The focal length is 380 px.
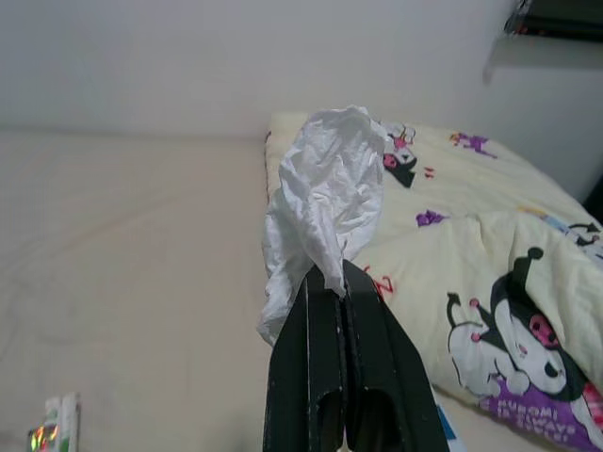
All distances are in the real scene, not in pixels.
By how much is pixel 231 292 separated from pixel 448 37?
803mm

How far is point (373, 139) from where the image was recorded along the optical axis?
121mm

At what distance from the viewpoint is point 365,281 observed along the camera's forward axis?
0.287 ft

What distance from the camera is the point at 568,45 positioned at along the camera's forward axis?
3.228ft

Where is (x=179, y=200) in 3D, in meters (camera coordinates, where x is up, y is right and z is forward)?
(0.045, -0.250, 0.790)

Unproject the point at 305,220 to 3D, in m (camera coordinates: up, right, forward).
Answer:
(0.000, 0.001, 0.100)

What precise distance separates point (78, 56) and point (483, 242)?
0.917m

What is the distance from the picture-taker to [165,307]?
560mm

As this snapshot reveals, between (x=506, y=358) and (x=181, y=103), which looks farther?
(x=181, y=103)

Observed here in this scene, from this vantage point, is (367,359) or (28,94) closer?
(367,359)

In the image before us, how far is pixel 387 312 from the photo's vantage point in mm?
80

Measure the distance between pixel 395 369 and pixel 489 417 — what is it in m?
0.511

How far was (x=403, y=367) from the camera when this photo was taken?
7.0 cm

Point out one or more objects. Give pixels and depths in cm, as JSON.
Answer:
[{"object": "crumpled white tissue", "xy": [324, 188], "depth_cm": 11.8}]

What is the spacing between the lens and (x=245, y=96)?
3.104ft

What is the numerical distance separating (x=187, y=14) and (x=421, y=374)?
0.957 metres

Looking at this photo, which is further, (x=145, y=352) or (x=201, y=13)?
(x=201, y=13)

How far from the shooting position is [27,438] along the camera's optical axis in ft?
1.315
